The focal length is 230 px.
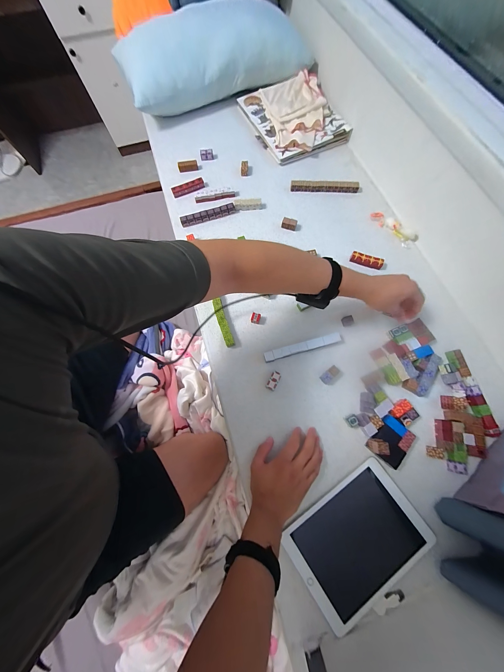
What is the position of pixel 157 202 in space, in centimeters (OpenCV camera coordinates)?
(-46.9, -66.3, 112.2)

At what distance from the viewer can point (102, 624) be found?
525 mm

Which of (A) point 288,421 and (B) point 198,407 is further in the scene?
(B) point 198,407

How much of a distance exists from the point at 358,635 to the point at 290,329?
55.3 centimetres

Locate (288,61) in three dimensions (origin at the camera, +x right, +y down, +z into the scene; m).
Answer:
(0.135, -1.005, 0.826)

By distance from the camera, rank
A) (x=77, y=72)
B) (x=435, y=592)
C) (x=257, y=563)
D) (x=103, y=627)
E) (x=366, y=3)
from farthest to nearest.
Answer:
1. (x=77, y=72)
2. (x=366, y=3)
3. (x=103, y=627)
4. (x=435, y=592)
5. (x=257, y=563)

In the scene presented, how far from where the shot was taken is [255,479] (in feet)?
1.402

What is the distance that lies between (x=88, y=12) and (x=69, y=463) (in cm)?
231.0

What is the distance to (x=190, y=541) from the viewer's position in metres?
0.564

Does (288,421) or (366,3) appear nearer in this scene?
(288,421)

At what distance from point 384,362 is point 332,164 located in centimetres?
67.7

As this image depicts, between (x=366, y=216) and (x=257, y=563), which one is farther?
(x=366, y=216)

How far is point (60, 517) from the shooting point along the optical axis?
0.234 m

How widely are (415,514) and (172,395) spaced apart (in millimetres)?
653

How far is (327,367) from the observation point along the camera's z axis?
20.84 inches

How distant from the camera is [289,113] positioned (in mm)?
776

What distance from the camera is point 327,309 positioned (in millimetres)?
578

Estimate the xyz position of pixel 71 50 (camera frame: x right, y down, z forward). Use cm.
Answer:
(-116.8, -185.3, 146.1)

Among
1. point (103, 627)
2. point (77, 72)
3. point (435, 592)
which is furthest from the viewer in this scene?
point (77, 72)

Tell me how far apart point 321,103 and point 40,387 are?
1.081m

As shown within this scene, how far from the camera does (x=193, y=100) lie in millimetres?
842

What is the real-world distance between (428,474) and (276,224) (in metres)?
0.711

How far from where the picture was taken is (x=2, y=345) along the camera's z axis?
161 millimetres
